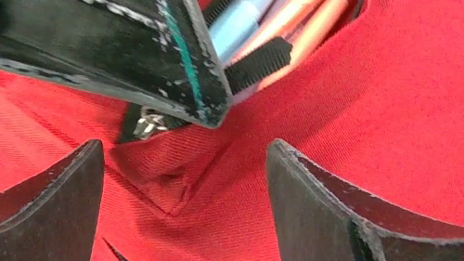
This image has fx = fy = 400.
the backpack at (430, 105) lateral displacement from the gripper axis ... 134 millimeters right
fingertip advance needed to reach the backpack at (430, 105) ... 56 millimeters
